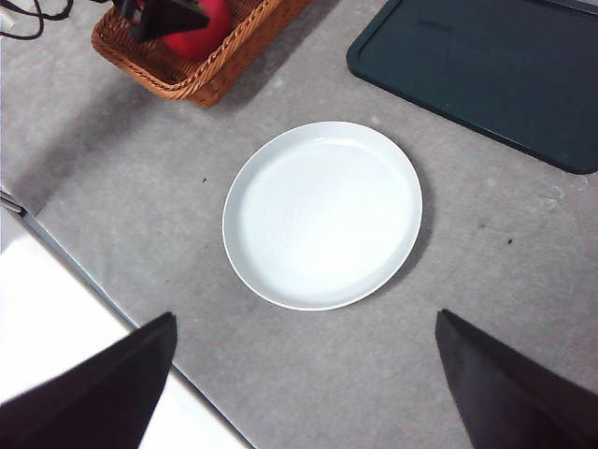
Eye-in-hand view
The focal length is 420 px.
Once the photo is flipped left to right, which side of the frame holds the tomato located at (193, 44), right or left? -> Right
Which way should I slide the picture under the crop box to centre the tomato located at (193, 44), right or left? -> Right
